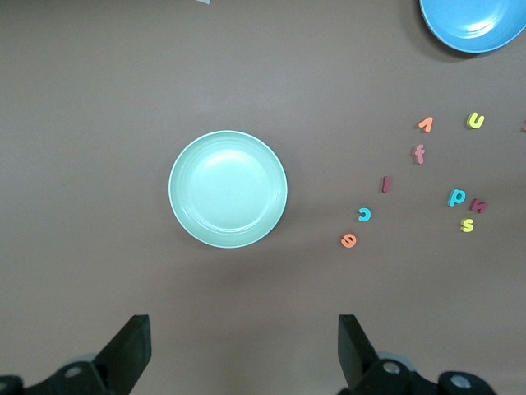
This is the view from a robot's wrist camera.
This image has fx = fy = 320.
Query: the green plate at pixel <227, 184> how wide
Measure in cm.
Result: Probably around 19.7 cm.
